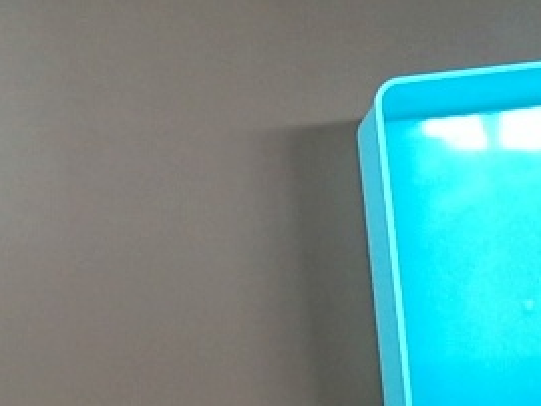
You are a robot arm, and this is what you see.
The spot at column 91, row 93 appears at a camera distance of 0.567 m.
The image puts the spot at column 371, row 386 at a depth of 0.576 m.
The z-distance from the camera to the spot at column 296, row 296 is 0.575 m.
